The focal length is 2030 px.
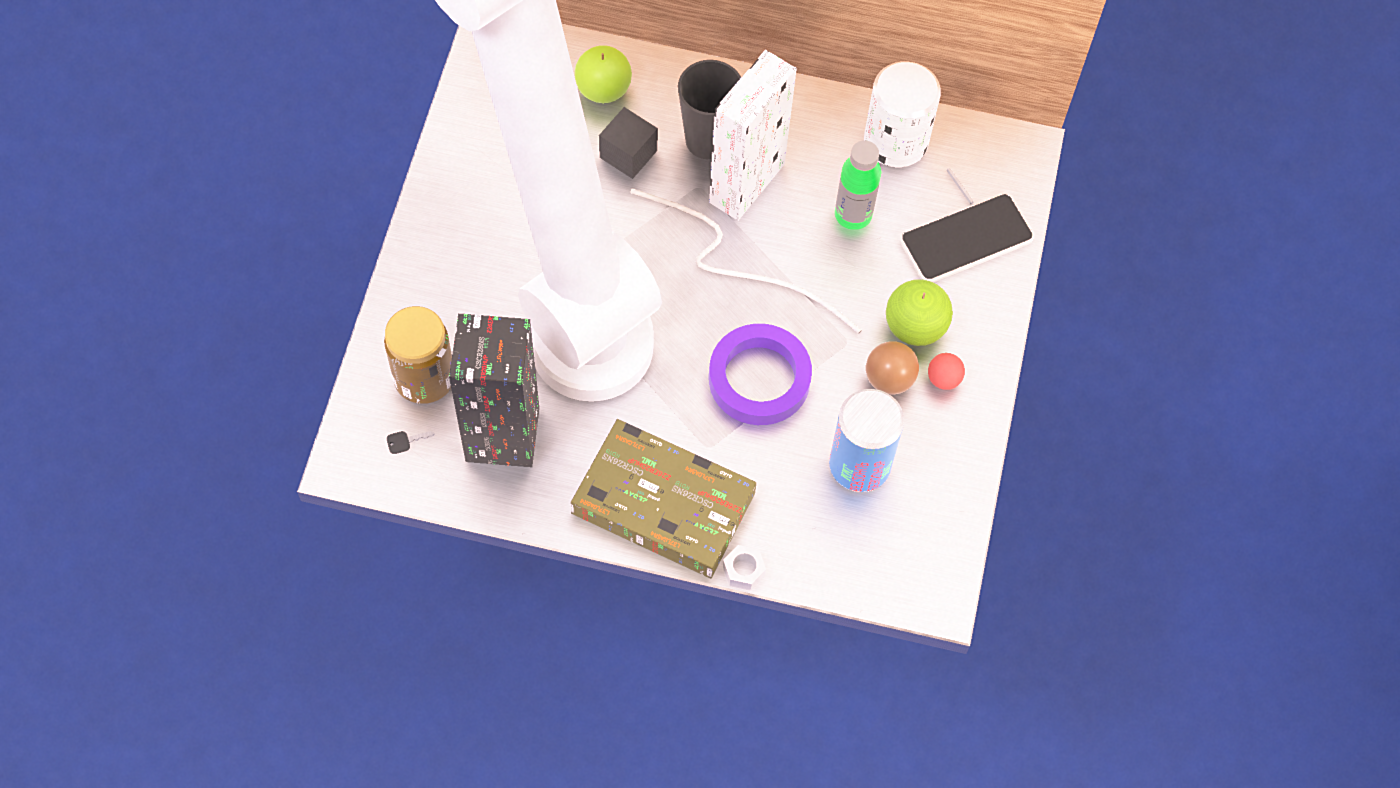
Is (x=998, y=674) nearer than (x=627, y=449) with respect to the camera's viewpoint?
No

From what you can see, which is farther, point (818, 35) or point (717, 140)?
point (818, 35)

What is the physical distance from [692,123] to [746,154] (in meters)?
0.11

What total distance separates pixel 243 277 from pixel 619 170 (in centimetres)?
92.9

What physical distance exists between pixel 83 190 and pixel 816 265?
1.35 m

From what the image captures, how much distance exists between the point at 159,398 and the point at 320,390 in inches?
9.07

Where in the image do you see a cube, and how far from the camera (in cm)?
(628, 142), 225.3 cm

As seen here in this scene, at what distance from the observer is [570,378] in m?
2.14

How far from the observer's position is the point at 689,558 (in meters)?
2.06

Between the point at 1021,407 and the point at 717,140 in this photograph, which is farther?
the point at 1021,407

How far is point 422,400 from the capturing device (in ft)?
7.05

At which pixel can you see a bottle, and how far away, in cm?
(858, 186), 218.6 cm

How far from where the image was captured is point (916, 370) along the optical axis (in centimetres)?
215.0

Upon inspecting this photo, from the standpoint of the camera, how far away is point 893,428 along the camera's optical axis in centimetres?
203.0

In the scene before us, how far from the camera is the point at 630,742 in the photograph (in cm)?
272.3

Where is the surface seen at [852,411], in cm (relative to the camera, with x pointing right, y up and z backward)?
(15.3, -1.8, -203.7)

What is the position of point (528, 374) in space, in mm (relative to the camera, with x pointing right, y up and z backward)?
(-170, 19, -2004)

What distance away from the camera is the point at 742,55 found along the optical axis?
8.344 feet

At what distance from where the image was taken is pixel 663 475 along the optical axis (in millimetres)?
2098
